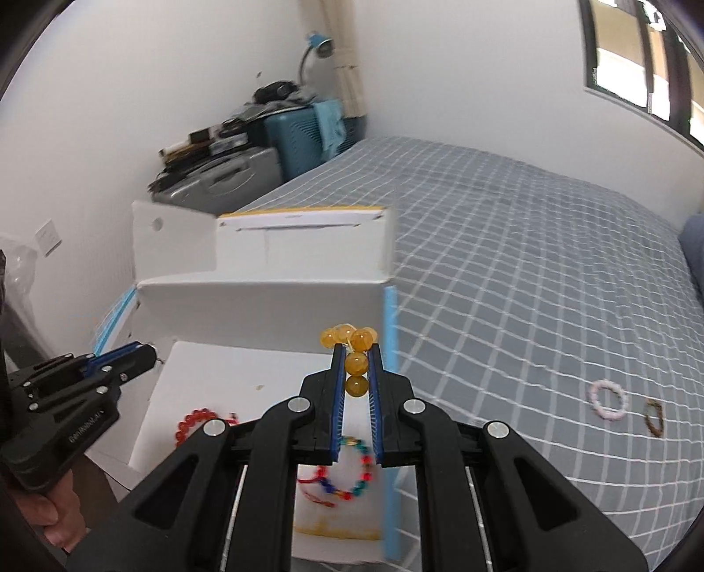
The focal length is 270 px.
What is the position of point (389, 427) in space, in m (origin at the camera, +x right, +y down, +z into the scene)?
(0.008, 0.038, 0.067)

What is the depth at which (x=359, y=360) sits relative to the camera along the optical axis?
107 mm

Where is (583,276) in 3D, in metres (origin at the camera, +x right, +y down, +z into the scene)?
(0.482, -0.021, 0.439)

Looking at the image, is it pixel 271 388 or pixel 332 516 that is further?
pixel 271 388

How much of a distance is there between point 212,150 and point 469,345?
962mm

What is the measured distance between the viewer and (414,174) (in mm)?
865

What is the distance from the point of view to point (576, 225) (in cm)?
59.2

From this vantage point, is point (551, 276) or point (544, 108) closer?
point (551, 276)

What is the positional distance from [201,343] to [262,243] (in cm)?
22.5

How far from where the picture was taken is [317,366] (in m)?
0.324

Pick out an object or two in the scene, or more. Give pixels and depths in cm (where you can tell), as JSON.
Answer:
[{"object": "pink bracelet", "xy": [608, 398]}, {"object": "multicoloured bead bracelet", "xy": [352, 471]}, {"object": "grey checked bed", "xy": [528, 264], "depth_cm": 48.1}, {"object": "brown bracelet", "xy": [652, 418]}, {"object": "red bead bracelet", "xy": [194, 423]}, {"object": "amber bead bracelet", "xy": [350, 339]}]

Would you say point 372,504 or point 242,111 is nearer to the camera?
point 372,504

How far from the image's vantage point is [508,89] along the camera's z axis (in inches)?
28.13

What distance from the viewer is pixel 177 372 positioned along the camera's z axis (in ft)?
1.030

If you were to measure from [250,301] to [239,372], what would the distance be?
0.108 meters

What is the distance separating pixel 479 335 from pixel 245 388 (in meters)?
0.320

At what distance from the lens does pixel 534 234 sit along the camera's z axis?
0.570 meters

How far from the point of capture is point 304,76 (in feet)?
3.397
